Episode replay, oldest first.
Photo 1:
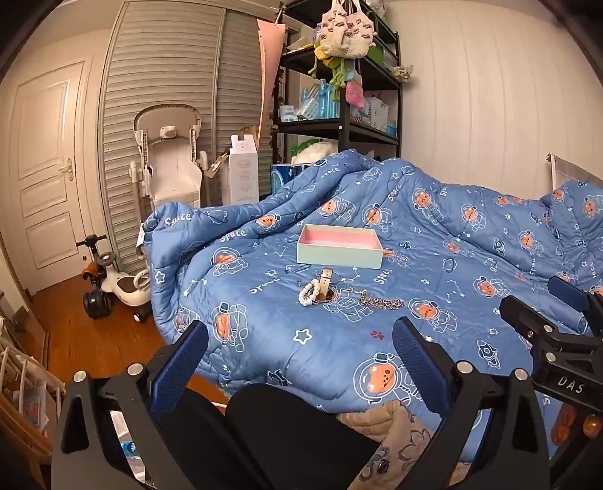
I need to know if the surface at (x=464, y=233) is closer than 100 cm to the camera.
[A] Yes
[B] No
A
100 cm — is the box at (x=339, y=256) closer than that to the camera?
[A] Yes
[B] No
A
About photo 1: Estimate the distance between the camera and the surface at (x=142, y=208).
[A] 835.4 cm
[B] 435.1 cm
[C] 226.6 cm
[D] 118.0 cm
D
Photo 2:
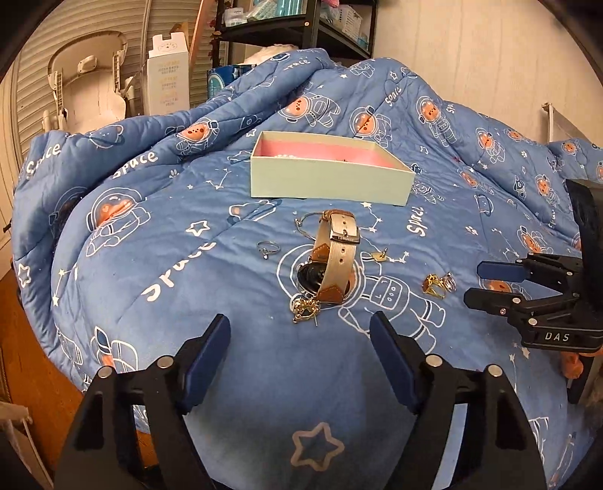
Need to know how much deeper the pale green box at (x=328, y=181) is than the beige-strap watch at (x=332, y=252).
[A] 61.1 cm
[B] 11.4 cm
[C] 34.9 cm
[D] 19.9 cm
B
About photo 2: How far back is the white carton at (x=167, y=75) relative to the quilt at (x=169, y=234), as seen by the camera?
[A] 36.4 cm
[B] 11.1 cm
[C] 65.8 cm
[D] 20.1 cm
D
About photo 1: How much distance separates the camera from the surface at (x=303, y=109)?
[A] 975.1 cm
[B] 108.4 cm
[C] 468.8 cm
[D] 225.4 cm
B
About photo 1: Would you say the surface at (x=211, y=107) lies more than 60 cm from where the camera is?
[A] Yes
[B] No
A
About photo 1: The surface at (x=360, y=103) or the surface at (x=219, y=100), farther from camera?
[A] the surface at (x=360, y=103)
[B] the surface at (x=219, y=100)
B
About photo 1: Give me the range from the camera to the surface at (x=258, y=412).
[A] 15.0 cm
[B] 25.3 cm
B
